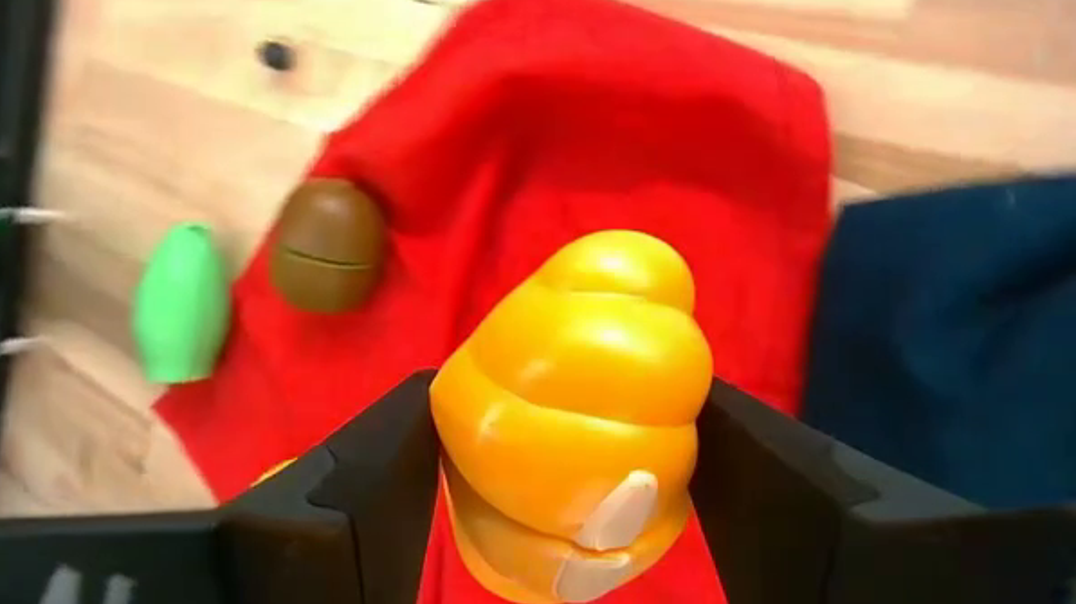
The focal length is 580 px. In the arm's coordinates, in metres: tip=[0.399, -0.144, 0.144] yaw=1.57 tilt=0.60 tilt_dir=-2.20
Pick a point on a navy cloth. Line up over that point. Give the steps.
Navy cloth: pixel (941, 359)
Spot straight below the gripper: (567, 393)
Error right in the picture: about 0.073 m
Error up in the picture: about -0.004 m
Picture right, in the arm's axes = (cos(yaw), sin(yaw)) = (cos(1.57), sin(1.57)) = (0.001, 1.000)
Picture up, in the arm's axes = (-sin(yaw), cos(yaw)) = (-1.000, 0.001)
Move = error right * picture right + error up * picture up = 0.073 * (0.001, 1.000) + (-0.004) * (-1.000, 0.001) = (0.004, 0.073) m
Target = tip + move = (0.399, -0.144) + (0.004, 0.073) = (0.403, -0.071) m
Length of the move = sqrt(0.004^2 + 0.073^2) = 0.073 m
Lined up before moving (within 0.02 m)? 0.073 >= 0.02, so no
